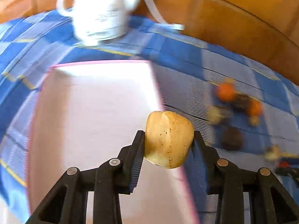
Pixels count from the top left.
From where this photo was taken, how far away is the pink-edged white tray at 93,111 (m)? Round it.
0.20
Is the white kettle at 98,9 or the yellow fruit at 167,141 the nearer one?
yellow fruit
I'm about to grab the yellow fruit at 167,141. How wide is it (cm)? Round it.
4
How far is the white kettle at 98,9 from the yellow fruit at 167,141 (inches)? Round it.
12
